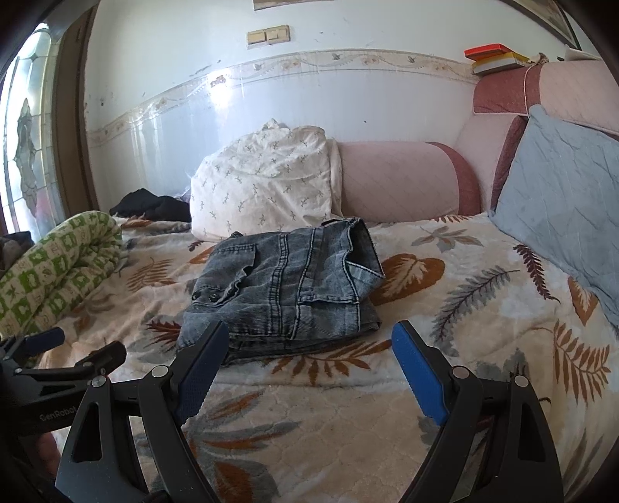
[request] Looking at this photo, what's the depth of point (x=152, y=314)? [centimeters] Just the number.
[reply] 30.6
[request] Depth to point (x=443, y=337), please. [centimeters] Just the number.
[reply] 22.7
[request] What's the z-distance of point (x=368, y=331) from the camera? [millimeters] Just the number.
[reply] 264
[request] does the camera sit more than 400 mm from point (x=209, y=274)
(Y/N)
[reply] N.
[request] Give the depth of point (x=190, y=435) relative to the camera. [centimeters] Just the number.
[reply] 14.6
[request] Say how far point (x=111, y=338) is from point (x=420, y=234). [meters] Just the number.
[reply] 0.619
